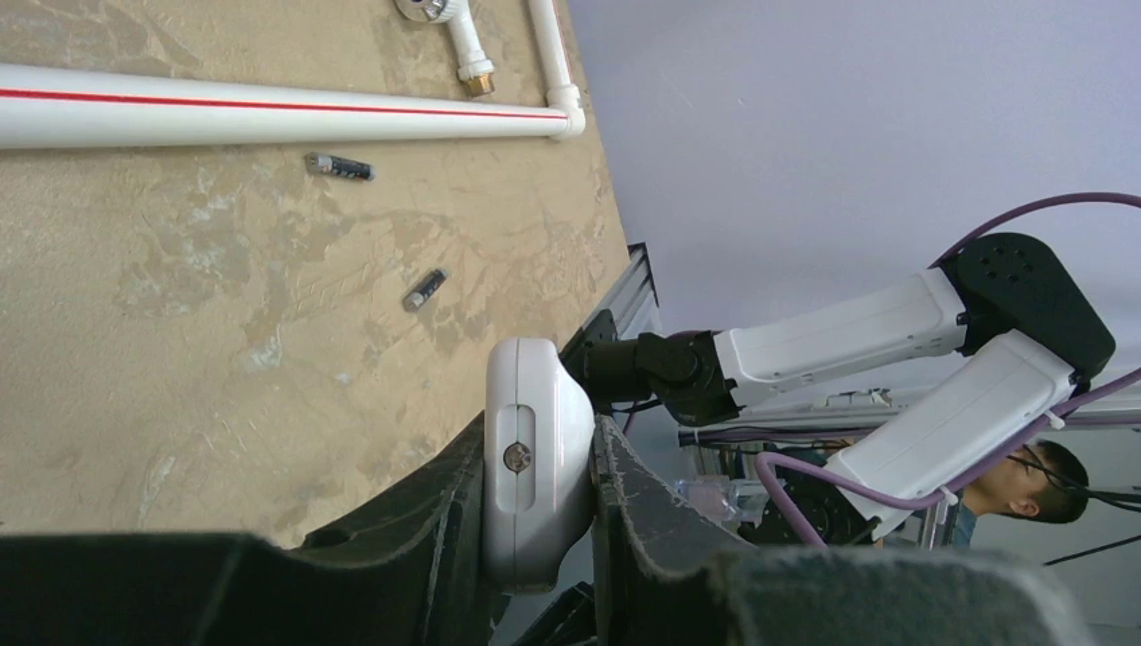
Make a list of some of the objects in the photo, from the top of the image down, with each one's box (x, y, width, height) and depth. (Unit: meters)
- white pipe with red stripe: [529, 0, 56, 137]; 0.572 m
- white pipe with red stripe: [0, 65, 570, 84]; 0.178 m
- black battery: [305, 152, 70, 28]; 0.302 m
- black battery: [402, 269, 45, 43]; 0.382 m

